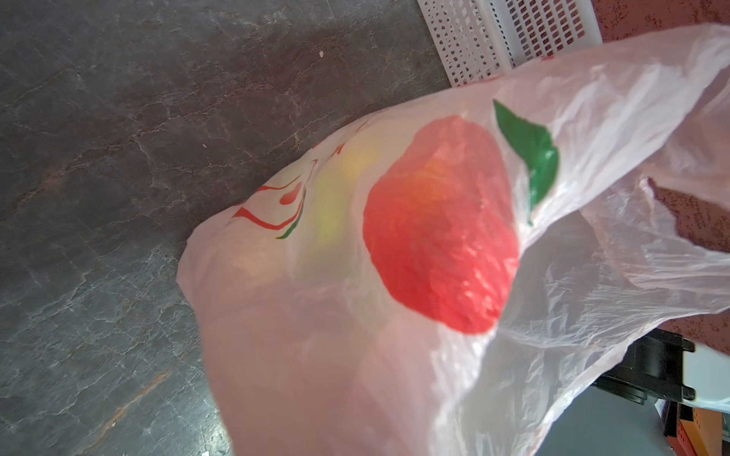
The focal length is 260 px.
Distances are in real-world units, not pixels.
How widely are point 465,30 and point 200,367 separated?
1.484 feet

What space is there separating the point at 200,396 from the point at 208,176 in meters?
0.186

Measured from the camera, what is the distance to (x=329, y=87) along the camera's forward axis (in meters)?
0.310

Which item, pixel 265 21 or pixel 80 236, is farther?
pixel 265 21

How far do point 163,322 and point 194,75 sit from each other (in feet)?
0.711

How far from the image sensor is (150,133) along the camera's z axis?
0.230 m

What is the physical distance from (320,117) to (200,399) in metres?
0.289

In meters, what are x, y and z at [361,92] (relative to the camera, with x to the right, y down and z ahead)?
(-0.002, -0.159, 0.328)

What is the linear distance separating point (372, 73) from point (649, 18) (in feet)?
1.598

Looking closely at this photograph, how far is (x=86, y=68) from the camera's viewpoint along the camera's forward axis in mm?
215

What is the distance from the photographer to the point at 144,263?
0.218 meters

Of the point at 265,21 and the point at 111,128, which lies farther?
the point at 265,21

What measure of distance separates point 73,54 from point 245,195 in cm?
16.7

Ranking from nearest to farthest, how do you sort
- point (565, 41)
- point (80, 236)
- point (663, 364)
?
point (80, 236)
point (663, 364)
point (565, 41)

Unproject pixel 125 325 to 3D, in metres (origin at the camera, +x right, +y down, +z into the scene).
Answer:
(-0.194, 0.076, 0.209)

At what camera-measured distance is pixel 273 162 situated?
10.74 inches

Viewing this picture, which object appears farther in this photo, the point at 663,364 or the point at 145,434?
the point at 663,364

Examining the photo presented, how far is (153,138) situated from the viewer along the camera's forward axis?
0.755 ft

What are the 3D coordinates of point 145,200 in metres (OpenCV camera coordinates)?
(-0.189, -0.021, 0.223)

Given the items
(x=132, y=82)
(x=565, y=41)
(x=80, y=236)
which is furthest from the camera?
(x=565, y=41)

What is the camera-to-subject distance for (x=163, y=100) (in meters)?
0.236

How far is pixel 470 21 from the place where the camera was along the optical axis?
1.017 feet

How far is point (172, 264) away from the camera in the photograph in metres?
0.227
